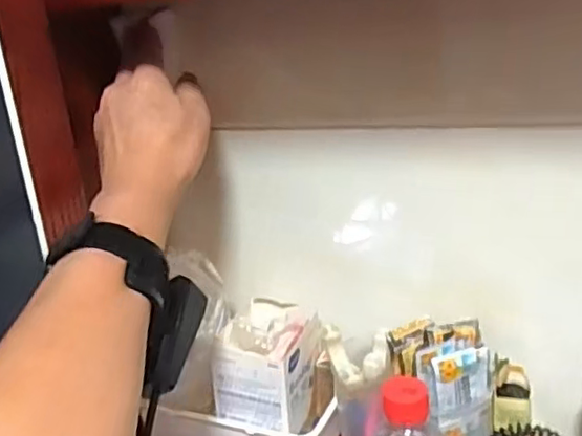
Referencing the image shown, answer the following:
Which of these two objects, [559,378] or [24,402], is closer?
[24,402]

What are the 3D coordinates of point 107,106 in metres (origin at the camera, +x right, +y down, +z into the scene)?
(-0.126, -0.077, 0.439)

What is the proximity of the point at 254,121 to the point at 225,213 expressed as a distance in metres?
0.082

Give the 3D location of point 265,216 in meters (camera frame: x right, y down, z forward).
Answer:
(-0.022, -0.002, 0.547)

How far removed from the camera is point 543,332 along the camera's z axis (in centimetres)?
47.9

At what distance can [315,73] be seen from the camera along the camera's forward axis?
0.517 meters

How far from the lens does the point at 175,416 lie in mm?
504

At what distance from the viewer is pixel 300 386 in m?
0.491

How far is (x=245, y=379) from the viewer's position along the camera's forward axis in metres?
0.478

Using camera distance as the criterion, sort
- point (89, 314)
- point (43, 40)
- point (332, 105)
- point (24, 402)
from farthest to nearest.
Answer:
point (332, 105)
point (43, 40)
point (89, 314)
point (24, 402)

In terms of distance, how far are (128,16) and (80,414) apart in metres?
0.359

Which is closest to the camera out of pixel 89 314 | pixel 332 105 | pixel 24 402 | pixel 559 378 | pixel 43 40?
pixel 24 402

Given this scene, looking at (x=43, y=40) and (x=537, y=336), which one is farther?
(x=537, y=336)

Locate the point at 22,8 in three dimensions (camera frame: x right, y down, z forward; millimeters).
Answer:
(-174, -136, 408)

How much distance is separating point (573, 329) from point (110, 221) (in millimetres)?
325

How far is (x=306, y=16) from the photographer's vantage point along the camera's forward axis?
1.639 feet

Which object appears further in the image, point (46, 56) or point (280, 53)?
point (280, 53)

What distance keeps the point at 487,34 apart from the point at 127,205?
28.1cm

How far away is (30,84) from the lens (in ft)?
1.371

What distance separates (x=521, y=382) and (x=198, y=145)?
0.288m

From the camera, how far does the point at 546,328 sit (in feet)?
1.570

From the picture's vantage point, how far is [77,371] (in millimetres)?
283

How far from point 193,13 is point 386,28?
15.0 cm
